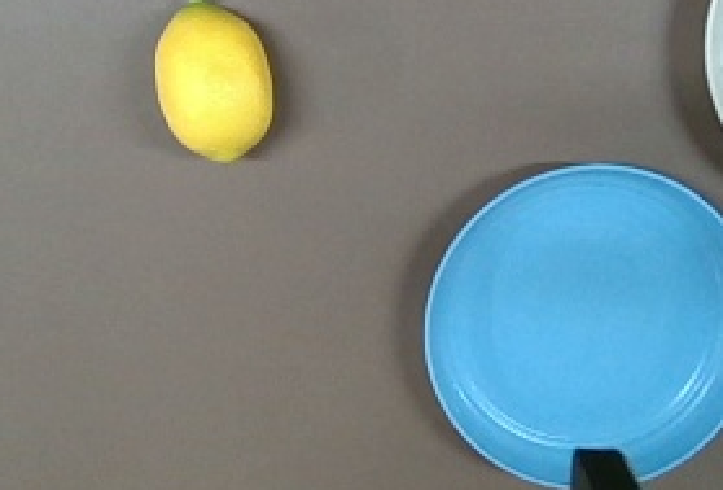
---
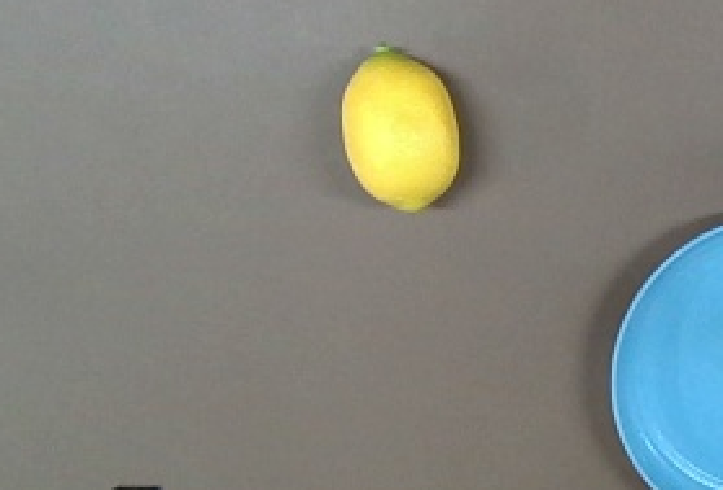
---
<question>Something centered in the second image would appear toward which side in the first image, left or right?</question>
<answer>Left</answer>
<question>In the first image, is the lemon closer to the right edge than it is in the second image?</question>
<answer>No</answer>
